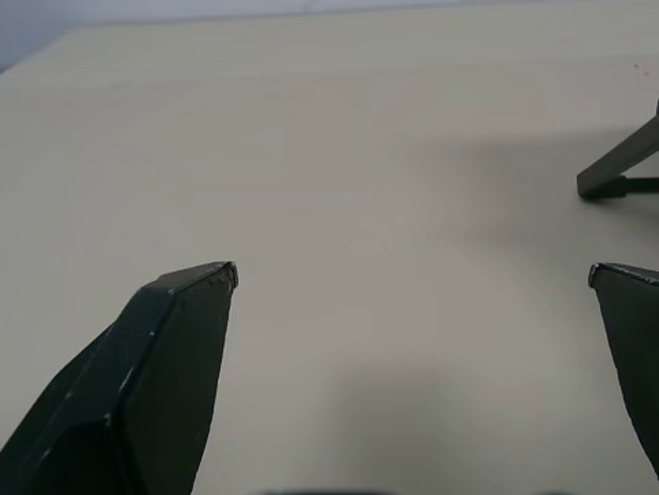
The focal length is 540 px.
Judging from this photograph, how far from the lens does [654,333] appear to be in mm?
79

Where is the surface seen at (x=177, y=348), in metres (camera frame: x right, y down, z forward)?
(-0.020, 0.014, 0.074)

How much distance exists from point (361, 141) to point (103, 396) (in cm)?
25.8

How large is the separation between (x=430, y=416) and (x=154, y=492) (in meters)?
0.093

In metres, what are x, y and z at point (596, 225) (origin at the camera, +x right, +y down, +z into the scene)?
(0.115, -0.009, 0.223)

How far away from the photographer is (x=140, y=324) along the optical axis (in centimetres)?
7.1

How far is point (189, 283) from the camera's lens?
0.083 m

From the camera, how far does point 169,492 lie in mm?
72

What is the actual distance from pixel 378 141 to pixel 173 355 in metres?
0.245

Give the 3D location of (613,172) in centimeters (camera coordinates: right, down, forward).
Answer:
(11.0, -2.9, 20.0)

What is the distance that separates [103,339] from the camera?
7.0 centimetres

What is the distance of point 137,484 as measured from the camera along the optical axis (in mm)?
66

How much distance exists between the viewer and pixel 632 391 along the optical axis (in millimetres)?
85

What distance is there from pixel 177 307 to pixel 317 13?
1.725 ft

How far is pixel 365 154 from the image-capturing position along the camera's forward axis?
11.50 inches

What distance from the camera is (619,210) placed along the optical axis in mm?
228
